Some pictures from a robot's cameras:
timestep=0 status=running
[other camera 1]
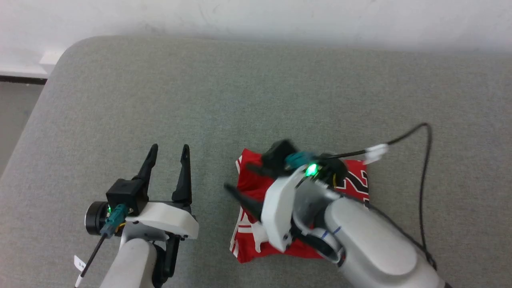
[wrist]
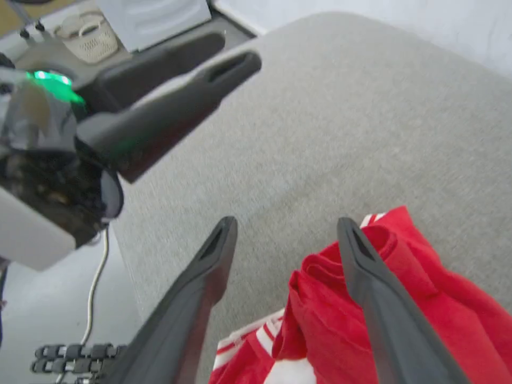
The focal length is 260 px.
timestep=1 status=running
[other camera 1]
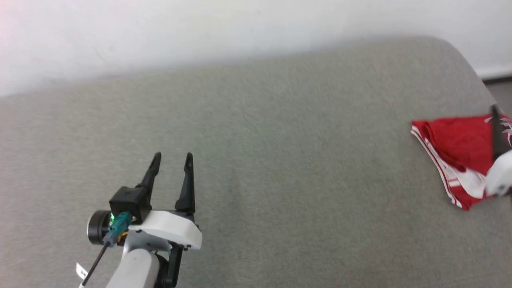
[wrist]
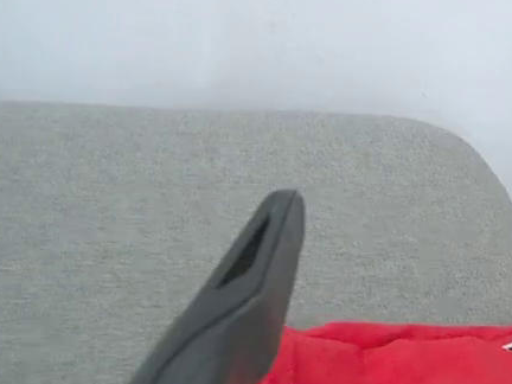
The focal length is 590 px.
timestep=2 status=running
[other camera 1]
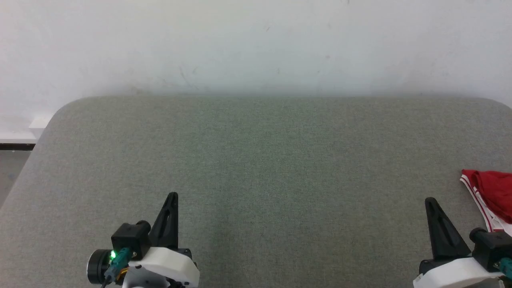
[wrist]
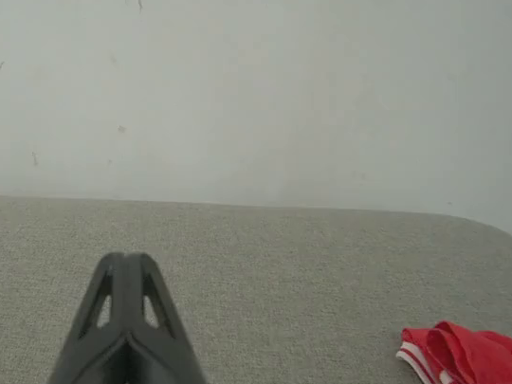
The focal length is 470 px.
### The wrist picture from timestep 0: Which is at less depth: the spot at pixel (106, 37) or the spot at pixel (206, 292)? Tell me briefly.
The spot at pixel (206, 292), it seems.

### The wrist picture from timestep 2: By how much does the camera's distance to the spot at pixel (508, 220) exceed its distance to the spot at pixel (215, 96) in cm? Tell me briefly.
Roughly 12.6 cm.

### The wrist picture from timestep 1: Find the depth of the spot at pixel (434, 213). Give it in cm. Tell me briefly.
40.0 cm from the camera.

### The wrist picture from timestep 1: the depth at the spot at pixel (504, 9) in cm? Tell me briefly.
I'd say 54.1 cm.

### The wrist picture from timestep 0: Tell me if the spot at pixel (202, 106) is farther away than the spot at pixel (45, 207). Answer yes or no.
yes

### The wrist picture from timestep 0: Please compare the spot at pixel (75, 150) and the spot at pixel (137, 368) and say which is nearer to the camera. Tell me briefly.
The closer one is the spot at pixel (137, 368).

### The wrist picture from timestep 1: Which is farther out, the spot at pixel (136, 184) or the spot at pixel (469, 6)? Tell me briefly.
Looks like the spot at pixel (469, 6).

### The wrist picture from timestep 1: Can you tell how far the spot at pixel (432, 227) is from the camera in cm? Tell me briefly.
Approximately 39.0 cm.

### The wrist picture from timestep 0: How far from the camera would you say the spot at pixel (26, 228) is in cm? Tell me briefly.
Depth: 10.1 cm.

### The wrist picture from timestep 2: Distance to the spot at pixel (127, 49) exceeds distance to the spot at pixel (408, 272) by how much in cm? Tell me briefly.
Looks like 11.4 cm.

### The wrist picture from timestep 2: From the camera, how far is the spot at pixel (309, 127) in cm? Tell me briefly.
62.8 cm from the camera.

